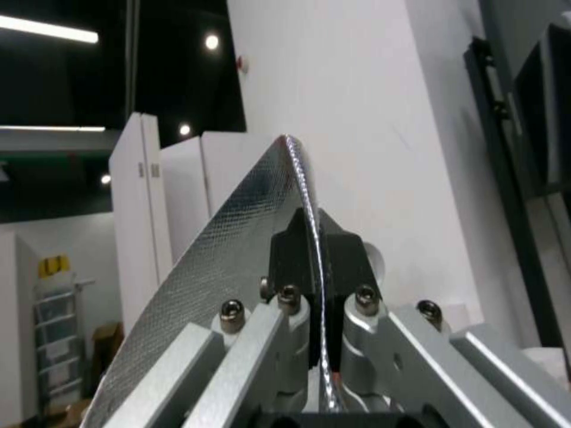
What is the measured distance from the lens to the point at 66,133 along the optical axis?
3.712 meters

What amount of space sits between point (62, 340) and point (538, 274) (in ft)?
13.426

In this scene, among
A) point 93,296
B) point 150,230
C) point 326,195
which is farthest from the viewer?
point 93,296

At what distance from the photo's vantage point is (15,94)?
3347 millimetres

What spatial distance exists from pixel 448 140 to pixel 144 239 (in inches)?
43.37

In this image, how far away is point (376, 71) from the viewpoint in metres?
1.085

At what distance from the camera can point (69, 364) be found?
3.184 meters

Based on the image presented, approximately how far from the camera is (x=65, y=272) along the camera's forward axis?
3.393m

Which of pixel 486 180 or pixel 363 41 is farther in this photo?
pixel 363 41

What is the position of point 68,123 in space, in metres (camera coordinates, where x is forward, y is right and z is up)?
(3.964, -3.024, 0.942)

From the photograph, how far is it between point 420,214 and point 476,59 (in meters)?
0.381

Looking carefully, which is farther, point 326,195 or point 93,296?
point 93,296

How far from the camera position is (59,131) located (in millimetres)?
3674

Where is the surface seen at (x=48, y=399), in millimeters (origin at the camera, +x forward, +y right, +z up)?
(3026, -2509, -1454)

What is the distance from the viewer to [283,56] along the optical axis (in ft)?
5.325

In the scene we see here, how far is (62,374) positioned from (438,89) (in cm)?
400.9

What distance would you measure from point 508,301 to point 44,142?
4653mm

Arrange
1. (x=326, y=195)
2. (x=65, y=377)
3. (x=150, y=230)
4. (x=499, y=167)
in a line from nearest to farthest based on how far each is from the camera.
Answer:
(x=499, y=167) < (x=150, y=230) < (x=326, y=195) < (x=65, y=377)

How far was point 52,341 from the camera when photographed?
10.284 feet

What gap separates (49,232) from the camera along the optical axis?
4.749 meters

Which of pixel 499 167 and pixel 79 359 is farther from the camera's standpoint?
pixel 79 359

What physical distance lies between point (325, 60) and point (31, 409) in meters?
3.606

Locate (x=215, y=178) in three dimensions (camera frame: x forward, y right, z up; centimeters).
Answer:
(139.3, -34.6, 13.0)
